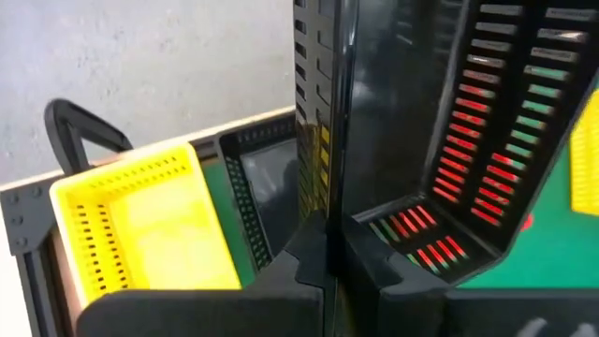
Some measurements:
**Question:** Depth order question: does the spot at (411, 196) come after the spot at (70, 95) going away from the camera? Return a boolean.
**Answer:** False

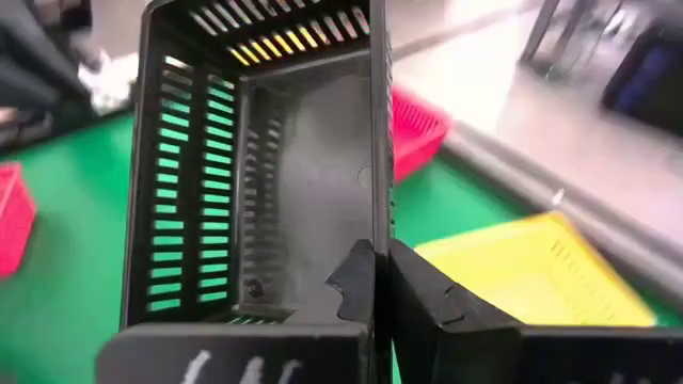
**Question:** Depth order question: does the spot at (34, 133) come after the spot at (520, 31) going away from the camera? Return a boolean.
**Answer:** False

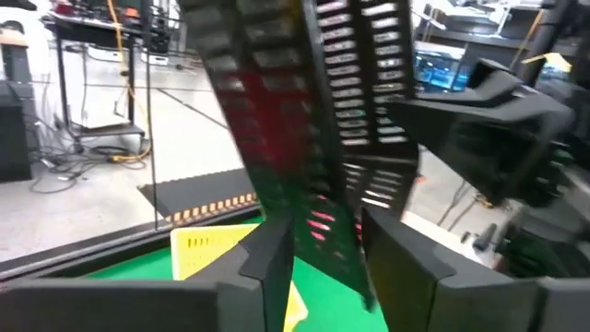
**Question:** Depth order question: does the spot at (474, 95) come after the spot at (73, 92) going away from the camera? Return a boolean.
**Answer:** False

